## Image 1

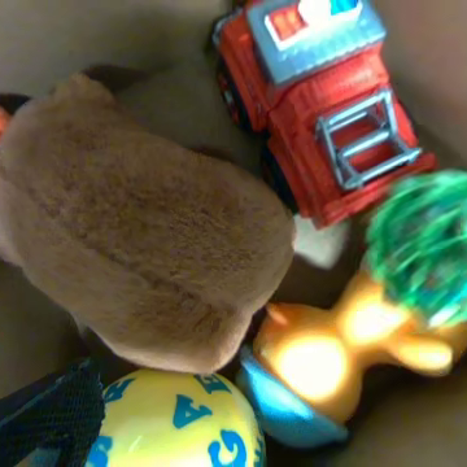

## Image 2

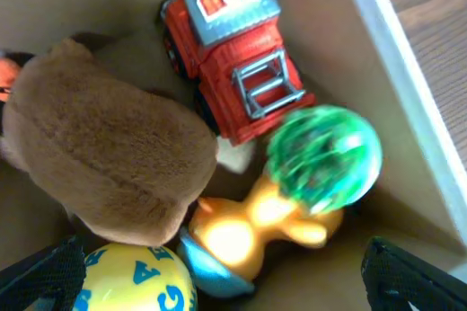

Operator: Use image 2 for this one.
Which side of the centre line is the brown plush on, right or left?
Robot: left
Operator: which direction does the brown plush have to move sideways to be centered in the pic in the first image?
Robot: right
